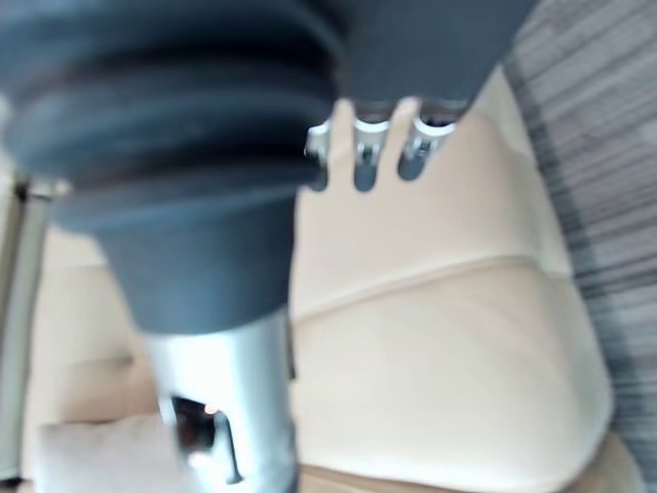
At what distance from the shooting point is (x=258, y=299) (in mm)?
63

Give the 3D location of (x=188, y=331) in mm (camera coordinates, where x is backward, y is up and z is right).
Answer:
(-62, -15, -26)

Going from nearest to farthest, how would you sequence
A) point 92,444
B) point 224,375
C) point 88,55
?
point 88,55
point 224,375
point 92,444

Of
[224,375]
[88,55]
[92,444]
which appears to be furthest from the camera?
[92,444]

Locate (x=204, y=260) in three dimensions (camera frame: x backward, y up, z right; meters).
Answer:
(-0.056, 0.000, -0.021)

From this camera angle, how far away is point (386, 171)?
328 mm

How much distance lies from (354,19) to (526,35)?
2.591 ft

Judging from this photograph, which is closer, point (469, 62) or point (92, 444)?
point (469, 62)

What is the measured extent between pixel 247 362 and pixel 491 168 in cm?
35.6

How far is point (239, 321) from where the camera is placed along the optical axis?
0.062 meters

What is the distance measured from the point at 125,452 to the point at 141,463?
0.040 m

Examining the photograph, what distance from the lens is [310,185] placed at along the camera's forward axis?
62mm

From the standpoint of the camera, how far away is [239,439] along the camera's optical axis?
2.56 inches

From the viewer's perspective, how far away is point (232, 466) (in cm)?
6.6

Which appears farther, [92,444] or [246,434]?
[92,444]

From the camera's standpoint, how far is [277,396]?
0.222ft

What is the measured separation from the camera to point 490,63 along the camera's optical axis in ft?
0.219

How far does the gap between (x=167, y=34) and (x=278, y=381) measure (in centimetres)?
6.3

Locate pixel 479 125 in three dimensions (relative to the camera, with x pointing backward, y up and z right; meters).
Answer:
(-0.360, 0.154, 0.185)

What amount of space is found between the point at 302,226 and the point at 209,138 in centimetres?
37.0

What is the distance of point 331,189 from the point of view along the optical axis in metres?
0.380

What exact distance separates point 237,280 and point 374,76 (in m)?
0.053

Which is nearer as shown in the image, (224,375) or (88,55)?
(88,55)
